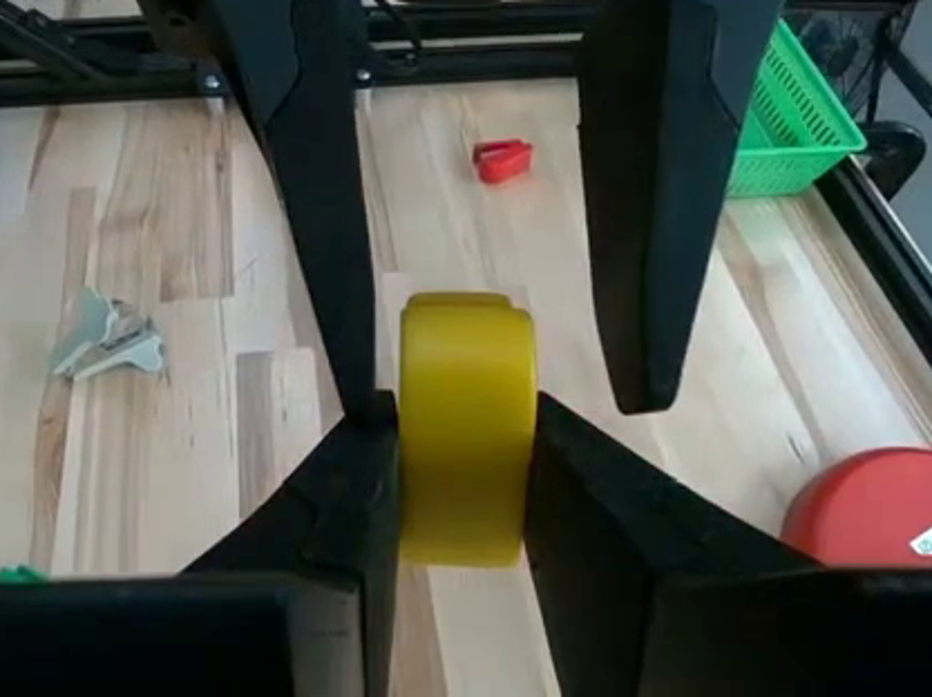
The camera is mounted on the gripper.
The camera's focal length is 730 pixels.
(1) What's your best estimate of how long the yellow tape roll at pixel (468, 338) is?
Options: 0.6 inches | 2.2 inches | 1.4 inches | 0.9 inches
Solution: 1.4 inches
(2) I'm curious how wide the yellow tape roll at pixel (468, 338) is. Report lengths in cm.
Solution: 1.7 centimetres
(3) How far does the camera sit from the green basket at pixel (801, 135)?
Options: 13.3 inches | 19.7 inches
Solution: 19.7 inches
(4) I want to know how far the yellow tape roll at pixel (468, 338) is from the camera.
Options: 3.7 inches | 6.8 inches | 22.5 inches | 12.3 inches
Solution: 3.7 inches
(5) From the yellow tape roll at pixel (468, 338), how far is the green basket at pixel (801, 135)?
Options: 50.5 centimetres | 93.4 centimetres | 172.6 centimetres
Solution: 50.5 centimetres
